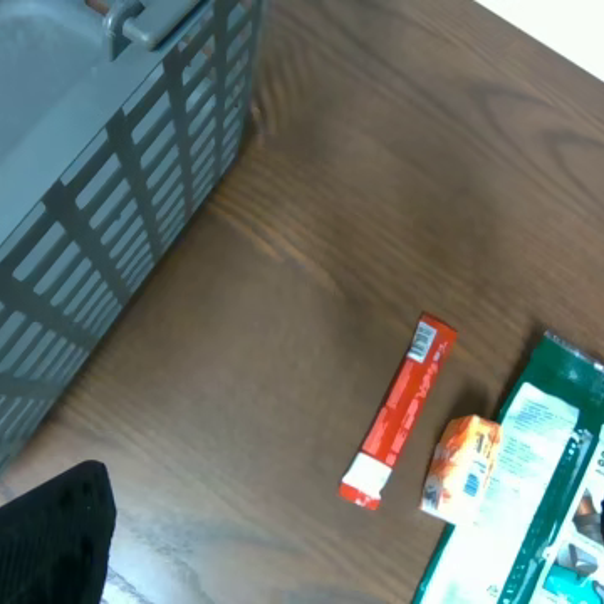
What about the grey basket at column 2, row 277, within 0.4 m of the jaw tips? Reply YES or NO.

YES

